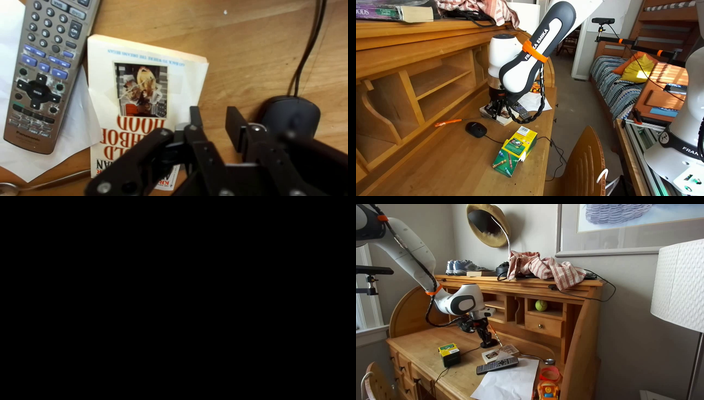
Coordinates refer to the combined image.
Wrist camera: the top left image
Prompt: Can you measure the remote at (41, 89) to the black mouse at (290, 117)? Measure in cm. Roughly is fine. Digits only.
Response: 24

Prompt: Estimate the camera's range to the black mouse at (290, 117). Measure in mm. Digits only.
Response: 196

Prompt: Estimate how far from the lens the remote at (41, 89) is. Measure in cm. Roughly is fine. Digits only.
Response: 19

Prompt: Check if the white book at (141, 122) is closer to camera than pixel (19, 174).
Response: Yes

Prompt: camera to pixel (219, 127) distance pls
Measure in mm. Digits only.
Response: 231

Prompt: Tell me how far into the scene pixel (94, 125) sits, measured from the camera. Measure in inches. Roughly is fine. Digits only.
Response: 8

